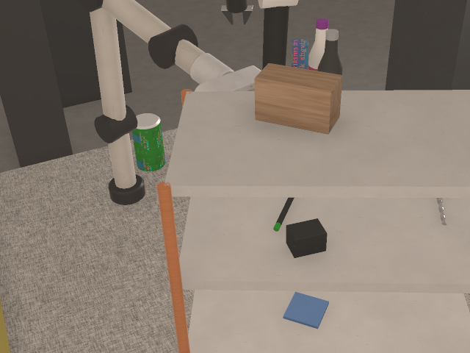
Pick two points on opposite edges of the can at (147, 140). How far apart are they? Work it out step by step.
Actual span ≈ 13.3 cm
Endpoints: (144, 113), (151, 171)
Apparent span = sqrt((151 - 144)^2 + (171 - 113)^2) = 58 px
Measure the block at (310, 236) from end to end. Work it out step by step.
Actual span ≈ 5.3 cm
Endpoints: (286, 242), (326, 233)
Apparent span = sqrt((326 - 286)^2 + (242 - 233)^2) = 41 px
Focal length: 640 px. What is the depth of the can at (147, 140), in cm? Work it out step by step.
Distance = focal length * actual span / apparent span = 640 * 13.3 / 58 = 146.8 cm
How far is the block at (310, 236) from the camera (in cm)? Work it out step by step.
Distance = focal length * actual span / apparent span = 640 * 5.3 / 41 = 82.7 cm
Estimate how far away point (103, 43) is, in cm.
116.3
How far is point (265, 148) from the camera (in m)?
0.735
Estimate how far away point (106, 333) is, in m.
1.086
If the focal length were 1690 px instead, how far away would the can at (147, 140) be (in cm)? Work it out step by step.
Distance = focal length * actual span / apparent span = 1690 * 13.3 / 58 = 387.5 cm
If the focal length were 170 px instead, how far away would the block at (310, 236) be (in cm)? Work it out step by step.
Distance = focal length * actual span / apparent span = 170 * 5.3 / 41 = 22.0 cm
